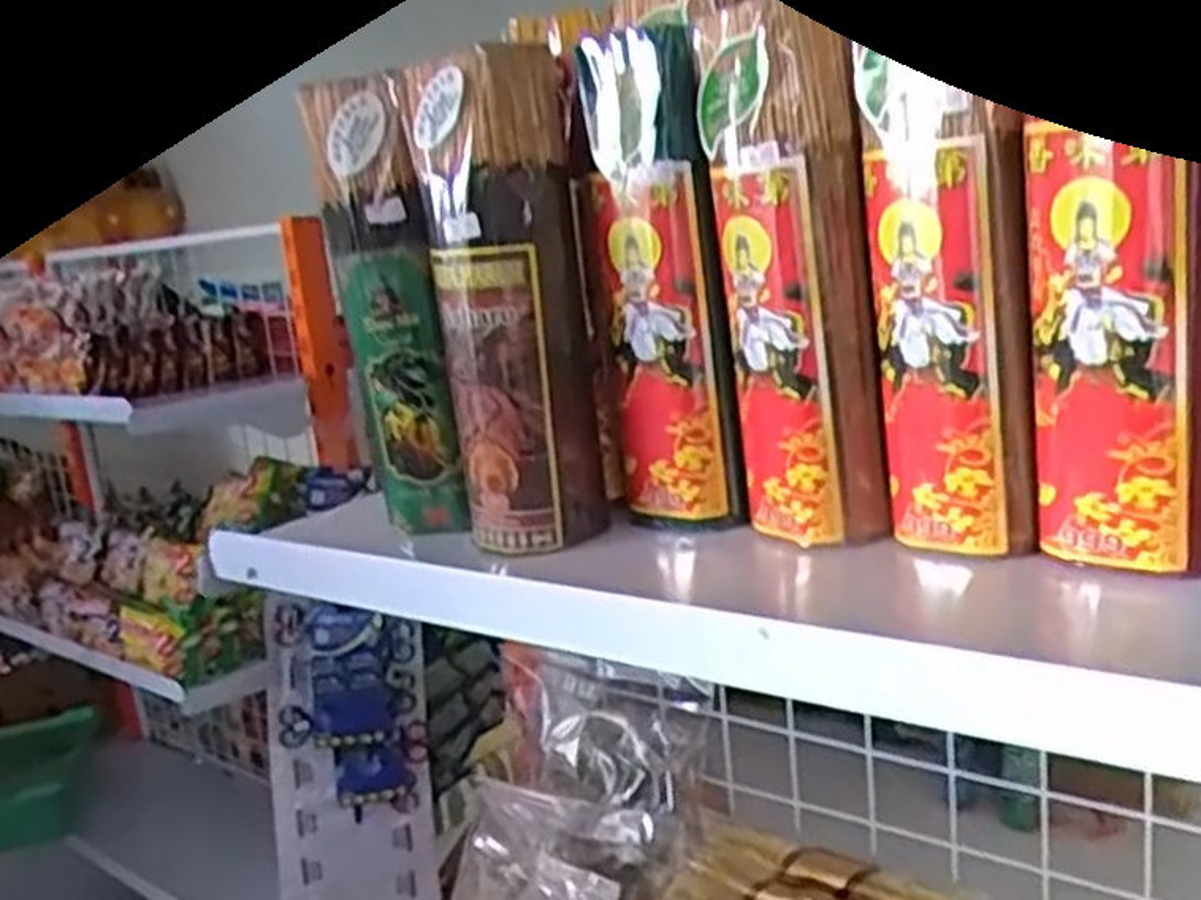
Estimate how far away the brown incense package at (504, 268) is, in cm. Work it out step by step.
Edges: (473, 47), (531, 553)
Physical size ≈ 29.7 cm
Size in pixels = √((531 − 473)² + (553 − 47)²) = 509 px
Focal length ≈ 1080 px
Distance from the camera = focal length × physical size / size in pixels = 1080 × 29.7 / 509 = 63.0 cm
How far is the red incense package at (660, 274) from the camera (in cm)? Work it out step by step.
Edges: (627, 25), (690, 522)
Physical size ≈ 29.1 cm
Size in pixels = √((690 − 627)² + (522 − 25)²) = 501 px
Distance from the camera = focal length × physical size / size in pixels = 1080 × 29.1 / 501 = 62.7 cm
